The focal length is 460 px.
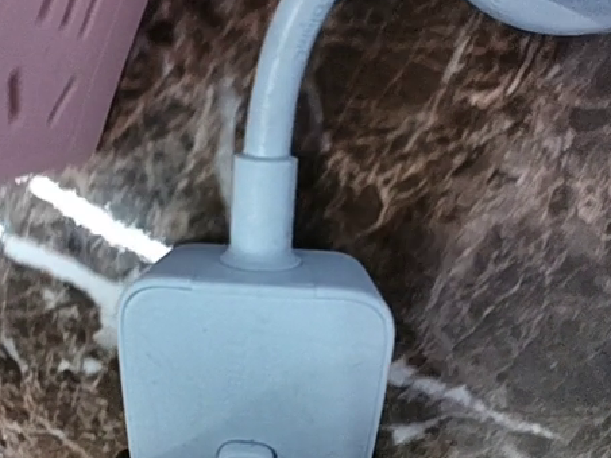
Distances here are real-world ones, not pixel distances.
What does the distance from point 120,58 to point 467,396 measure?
0.107m

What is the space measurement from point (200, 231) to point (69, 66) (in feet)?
0.141

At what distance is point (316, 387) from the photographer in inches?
2.79

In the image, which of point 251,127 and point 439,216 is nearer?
point 251,127

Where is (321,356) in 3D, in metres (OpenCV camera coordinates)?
(0.003, 0.020, 0.070)

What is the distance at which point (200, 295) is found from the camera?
0.222 feet

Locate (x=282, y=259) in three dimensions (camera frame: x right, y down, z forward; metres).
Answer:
(-0.004, 0.005, 0.075)

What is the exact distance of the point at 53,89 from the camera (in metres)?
0.057

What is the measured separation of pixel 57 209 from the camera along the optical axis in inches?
3.49

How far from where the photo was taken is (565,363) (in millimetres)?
104

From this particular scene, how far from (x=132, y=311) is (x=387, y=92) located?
0.061m

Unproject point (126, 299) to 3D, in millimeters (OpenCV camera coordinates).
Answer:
(-28, 11, 67)

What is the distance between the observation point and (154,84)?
0.275ft

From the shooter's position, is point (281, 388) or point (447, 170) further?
point (447, 170)

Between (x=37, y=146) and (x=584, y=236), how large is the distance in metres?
0.112

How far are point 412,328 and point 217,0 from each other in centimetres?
7.9

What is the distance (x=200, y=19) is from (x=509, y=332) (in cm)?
9.6

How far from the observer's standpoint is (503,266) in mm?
97

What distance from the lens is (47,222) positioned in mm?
89

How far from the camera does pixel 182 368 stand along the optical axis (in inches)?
2.74
